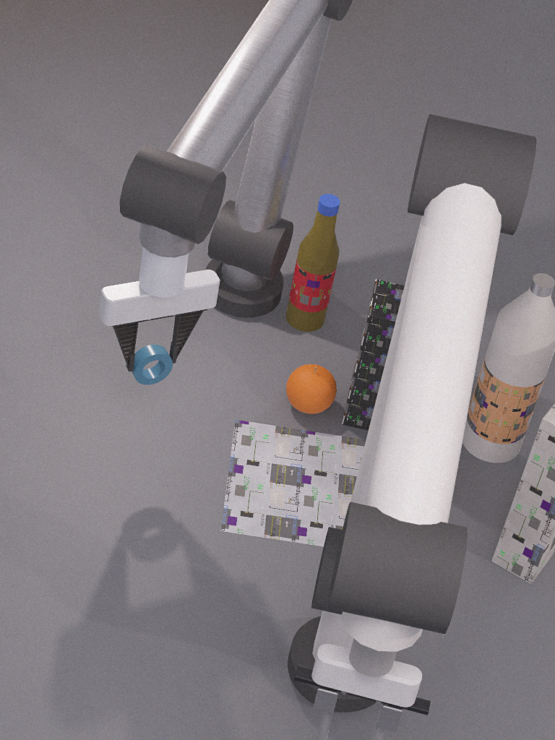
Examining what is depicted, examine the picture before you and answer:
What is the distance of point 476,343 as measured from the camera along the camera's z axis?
1.655 m

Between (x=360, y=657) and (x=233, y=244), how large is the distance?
3.457 ft

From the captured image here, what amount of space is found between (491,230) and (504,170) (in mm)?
59

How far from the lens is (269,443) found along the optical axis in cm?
247.1

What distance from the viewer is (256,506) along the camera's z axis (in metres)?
2.383

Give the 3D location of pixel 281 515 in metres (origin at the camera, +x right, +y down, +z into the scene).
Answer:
(0.005, 0.198, 2.378)

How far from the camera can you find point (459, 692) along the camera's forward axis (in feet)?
7.252

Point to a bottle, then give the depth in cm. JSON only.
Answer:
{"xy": [315, 269], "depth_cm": 256.2}

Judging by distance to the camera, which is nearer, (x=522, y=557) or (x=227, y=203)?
(x=522, y=557)

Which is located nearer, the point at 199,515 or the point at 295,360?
the point at 199,515

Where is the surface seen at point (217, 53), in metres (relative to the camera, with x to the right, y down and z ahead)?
(-0.108, -0.567, 3.138)

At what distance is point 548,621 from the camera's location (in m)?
2.313

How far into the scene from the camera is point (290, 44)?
228.6cm

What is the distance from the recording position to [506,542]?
7.663 feet

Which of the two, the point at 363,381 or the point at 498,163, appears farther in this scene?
the point at 363,381

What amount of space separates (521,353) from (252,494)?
1.353ft

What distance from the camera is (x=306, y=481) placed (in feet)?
7.969

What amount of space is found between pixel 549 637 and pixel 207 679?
46.1cm
